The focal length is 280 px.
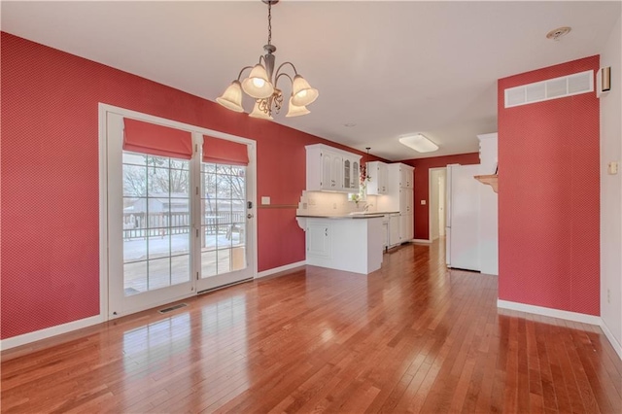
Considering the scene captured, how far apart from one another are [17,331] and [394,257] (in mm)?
5762

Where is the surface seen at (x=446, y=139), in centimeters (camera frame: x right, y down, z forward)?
(294, -147, 601)

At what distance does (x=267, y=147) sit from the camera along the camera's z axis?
4660mm

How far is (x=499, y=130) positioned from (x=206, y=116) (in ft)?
11.9

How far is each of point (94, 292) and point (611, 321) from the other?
4.73 metres

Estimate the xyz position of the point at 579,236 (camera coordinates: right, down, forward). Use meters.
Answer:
(2.64, 0.29, 2.72)

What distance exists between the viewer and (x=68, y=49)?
2.54 meters

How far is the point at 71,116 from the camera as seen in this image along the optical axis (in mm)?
2633

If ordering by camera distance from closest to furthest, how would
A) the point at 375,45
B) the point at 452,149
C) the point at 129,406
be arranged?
1. the point at 129,406
2. the point at 375,45
3. the point at 452,149

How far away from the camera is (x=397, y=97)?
3.68 metres

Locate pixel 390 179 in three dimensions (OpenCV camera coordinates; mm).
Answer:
(2221, -777, 7766)

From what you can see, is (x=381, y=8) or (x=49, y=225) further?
(x=49, y=225)

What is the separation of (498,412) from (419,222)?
23.9 ft

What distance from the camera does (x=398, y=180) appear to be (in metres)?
7.62

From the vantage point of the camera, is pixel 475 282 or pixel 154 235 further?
pixel 475 282

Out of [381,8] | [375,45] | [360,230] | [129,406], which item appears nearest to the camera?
[129,406]

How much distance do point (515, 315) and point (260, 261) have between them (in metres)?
3.38

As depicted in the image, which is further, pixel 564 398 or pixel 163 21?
pixel 163 21

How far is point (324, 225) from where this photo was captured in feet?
16.9

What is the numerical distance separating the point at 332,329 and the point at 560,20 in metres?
3.15

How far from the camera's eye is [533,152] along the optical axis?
2.95 m

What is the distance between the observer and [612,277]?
2.33m

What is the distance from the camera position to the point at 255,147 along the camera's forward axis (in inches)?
173
